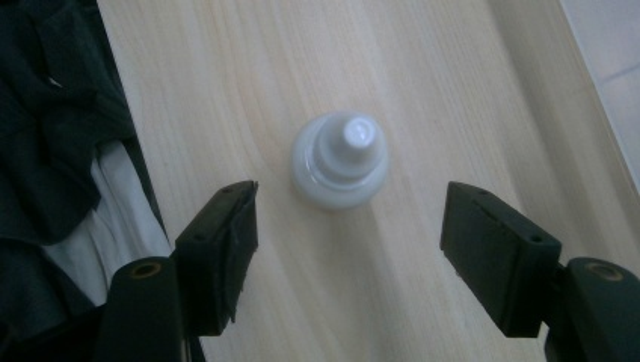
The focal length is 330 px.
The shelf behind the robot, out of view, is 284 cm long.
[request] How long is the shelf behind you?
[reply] The shelf behind you is 284 cm long.
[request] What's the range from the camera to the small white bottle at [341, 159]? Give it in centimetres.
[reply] 14.2
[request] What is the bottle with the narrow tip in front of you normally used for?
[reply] holding and dispensing liquid
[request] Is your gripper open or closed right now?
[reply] Your gripper is open, with a wide gap between its two jaws.
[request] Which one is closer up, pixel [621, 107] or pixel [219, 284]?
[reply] pixel [219, 284]
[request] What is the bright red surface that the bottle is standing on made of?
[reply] The surface isn't bright red; it is a pale beige with a wood-grain look.
